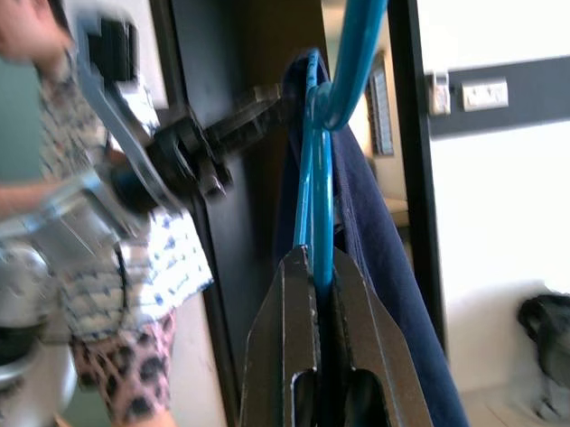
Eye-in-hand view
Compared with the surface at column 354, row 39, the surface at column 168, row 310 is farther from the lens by 29.8 inches.
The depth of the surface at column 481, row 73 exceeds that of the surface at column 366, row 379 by 42.6 inches.
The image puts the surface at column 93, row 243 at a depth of 10.4 inches.
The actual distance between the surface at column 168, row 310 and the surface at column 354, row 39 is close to 33.1 inches.
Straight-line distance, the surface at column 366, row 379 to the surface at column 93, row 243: 10.0 inches.
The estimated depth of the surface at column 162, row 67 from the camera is 41.8 inches.
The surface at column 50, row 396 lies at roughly 38.3 inches from the camera.
